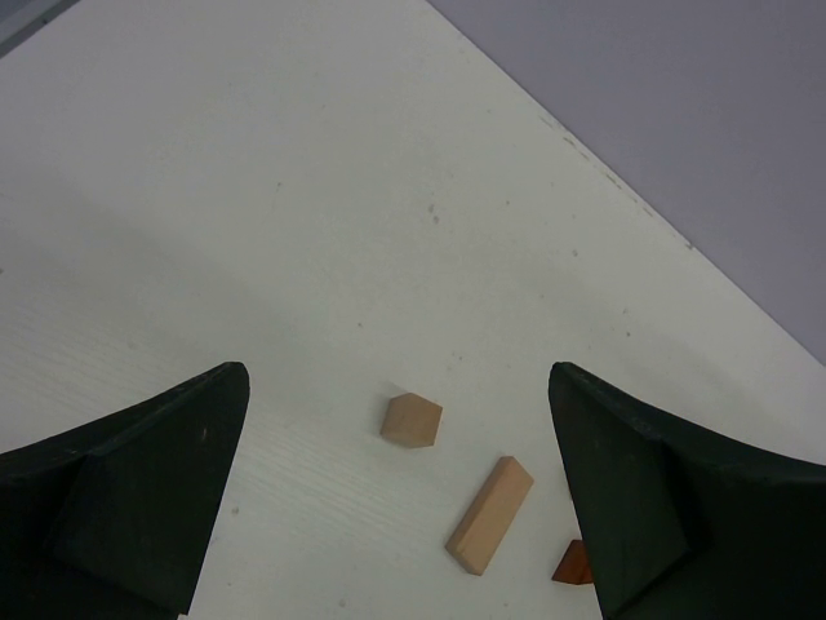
Planning a pinch grasp: is the small tan block @ (411, 420) narrower than the 3 cm finger gap? (yes/no)
no
Need depth of the small tan block @ (411, 420) from the camera. In cm, please. Reply in plain English.
Its depth is about 36.8 cm.
